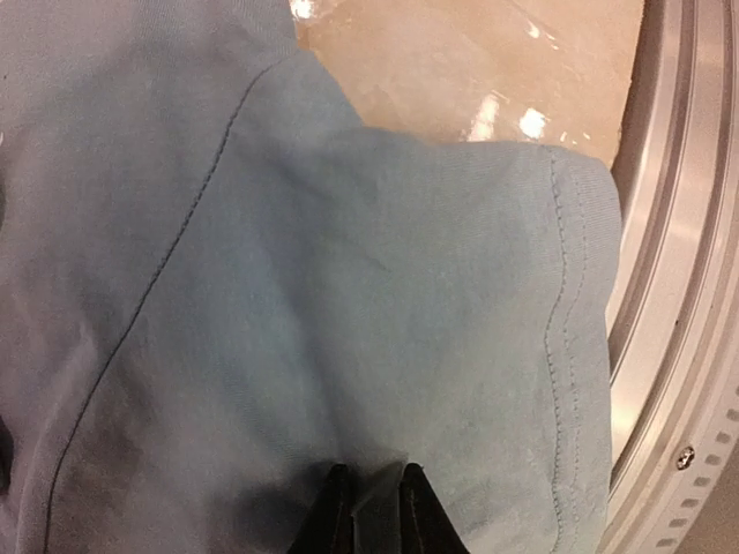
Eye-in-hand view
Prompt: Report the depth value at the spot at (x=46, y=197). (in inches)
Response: ~3 in.

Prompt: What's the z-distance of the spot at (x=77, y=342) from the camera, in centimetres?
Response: ~8 cm.

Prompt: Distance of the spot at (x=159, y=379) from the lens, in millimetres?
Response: ~80 mm.

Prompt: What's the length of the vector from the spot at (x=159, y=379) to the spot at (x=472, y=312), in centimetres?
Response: ~7 cm.

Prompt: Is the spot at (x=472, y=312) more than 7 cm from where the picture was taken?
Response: Yes.

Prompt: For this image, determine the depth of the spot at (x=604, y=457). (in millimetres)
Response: ~102 mm.

